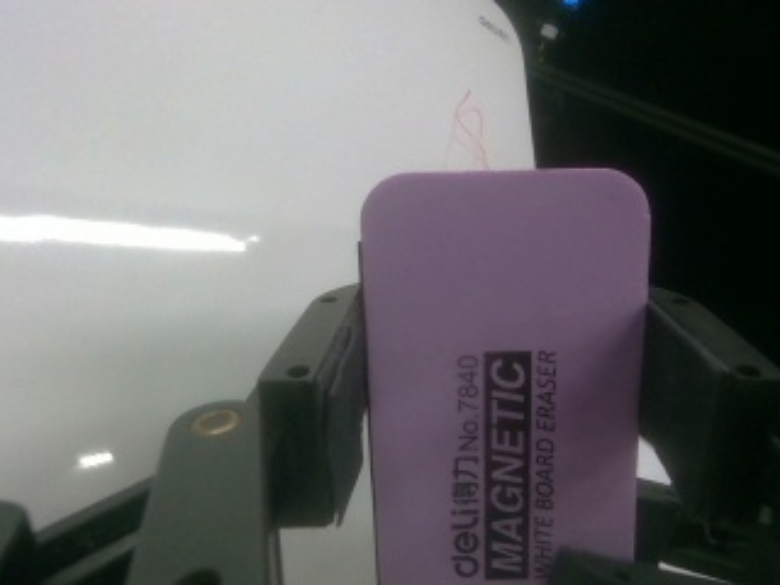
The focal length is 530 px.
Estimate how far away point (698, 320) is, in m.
0.081
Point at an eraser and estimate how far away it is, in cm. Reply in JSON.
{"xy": [508, 252], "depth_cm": 8.6}
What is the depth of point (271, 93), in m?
0.182
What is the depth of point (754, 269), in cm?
96.1
